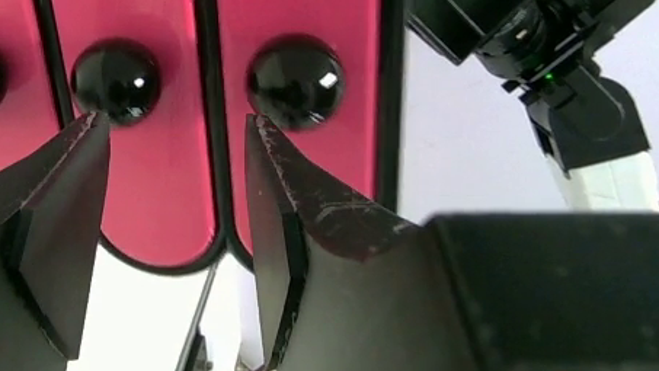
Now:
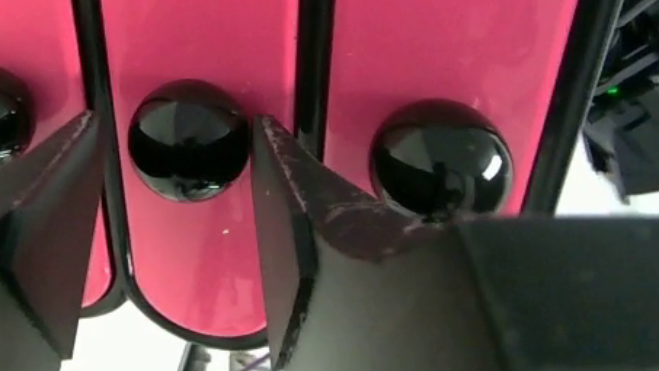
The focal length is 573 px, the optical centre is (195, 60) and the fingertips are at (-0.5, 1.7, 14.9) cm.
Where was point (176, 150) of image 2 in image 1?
[106, 88]
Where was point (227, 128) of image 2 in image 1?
[142, 70]
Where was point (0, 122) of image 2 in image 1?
out of view
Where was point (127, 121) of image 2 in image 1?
[70, 68]
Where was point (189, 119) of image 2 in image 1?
[113, 64]
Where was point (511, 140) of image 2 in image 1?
[343, 57]
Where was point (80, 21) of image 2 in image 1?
out of view
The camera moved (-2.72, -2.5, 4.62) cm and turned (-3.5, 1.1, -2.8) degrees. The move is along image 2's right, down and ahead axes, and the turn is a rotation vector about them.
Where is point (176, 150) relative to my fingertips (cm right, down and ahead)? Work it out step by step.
Same point in image 1: (106, 88)
Lens distortion: small
Corrected for the turn = (106, 88) rotated by (3.5, -1.1, 2.8) degrees = (94, 48)
Parallax in y = 48 - 150 = -102 px
Pixels from centre = 48 - 60 = -12 px
Depth = (focal length * move down - pixels from centre * move ahead) / parallax = (573 * (-2.5) - (-12) * 4.62) / (-102) = (-1432.5 - (-55.44)) / (-102) = -1377.06 / (-102) = 13.5 cm
Right of the camera = (x - centre x) * depth / focal length = (176 - 195) * 13.5 / 573 = -0.4 cm
Down from the camera = (y - centre y) * depth / focal length = (150 - 60) * 13.5 / 573 = 2.1 cm
From the fingertips = (right, down, depth) - fingertips = (-0.4, 2.1, 13.5) - (-0.5, 1.7, 14.9) = (0.1, 0.4, -1.4) cm
Between the fingers? yes
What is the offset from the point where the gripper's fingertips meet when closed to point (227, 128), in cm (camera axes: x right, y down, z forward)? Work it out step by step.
Same point in image 1: (142, 70)
Lens distortion: small
Corrected for the turn = (142, 70) rotated by (3.5, -1.1, 2.8) degrees = (131, 32)
Parallax in x = 131 - 227 = -96 px
Pixels from centre = 131 - 195 = -64 px
Depth = (focal length * move right - pixels from centre * move ahead) / parallax = (573 * (-2.72) - (-64) * 4.62) / (-96) = (-1558.56 - (-295.68)) / (-96) = -1262.88 / (-96) = 13.2 cm
Right of the camera = (x - centre x) * depth / focal length = (227 - 195) * 13.2 / 573 = 0.7 cm
Down from the camera = (y - centre y) * depth / focal length = (128 - 60) * 13.2 / 573 = 1.6 cm
From the fingertips = (right, down, depth) - fingertips = (0.7, 1.6, 13.2) - (-0.5, 1.7, 14.9) = (1.2, -0.1, -1.7) cm
Between the fingers? maybe
